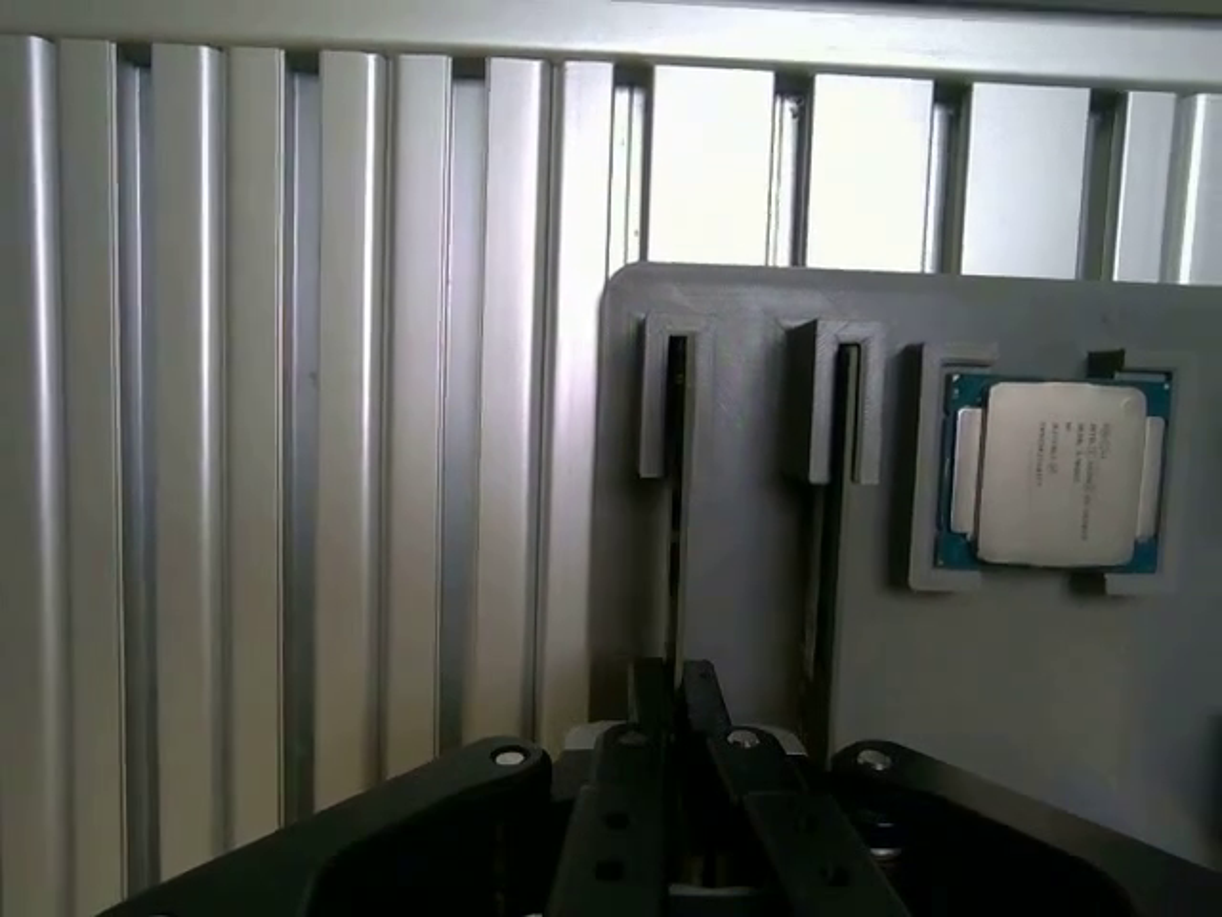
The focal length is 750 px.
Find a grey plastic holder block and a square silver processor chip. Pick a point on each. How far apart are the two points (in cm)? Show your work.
Grey plastic holder block: pixel (1072, 692), depth: about 18.7 cm
Square silver processor chip: pixel (1062, 440), depth: about 16.9 cm
Offset across the image: about 6.4 cm
Depth offset = 18.7 - 16.9 = 1.8 cm
Straight-line distance = sqrt(offset across the image^2 + depth offset^2) = sqrt(6.4^2 + 1.8^2) = 6.6 cm
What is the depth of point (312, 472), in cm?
18.8
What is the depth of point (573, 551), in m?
0.19
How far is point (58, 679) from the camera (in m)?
0.19
